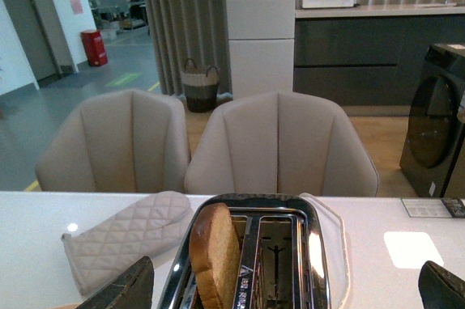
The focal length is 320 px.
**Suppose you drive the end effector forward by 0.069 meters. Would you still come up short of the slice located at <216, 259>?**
Yes.

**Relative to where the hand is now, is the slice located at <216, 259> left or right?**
left

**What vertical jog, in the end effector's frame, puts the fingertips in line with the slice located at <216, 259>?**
Down by 0.134 meters.

